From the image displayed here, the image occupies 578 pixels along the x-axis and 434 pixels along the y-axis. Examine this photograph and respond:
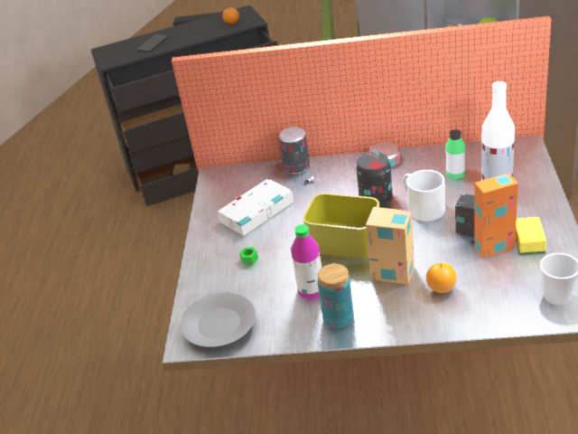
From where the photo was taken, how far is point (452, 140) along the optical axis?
2.106 meters

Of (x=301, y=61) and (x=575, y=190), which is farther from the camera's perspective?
(x=575, y=190)

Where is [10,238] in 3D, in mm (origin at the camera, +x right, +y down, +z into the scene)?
(-1171, 89, 3489)

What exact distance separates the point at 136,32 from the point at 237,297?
347.5 cm

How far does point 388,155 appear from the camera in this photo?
2228mm

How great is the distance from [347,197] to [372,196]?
9.8 cm

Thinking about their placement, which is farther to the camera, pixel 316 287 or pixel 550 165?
pixel 550 165

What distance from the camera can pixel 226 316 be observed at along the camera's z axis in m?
1.861

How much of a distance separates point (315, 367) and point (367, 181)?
864 millimetres

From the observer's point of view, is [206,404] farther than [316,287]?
Yes

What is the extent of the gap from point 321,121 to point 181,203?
137.7 cm

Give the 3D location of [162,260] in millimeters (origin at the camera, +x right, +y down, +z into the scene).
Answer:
(-495, 171, 3236)

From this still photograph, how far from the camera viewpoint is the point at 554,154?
9.981 feet

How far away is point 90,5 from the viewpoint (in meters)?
4.586

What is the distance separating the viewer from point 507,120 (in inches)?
77.02

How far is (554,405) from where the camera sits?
8.056 ft

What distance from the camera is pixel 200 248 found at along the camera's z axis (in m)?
2.072
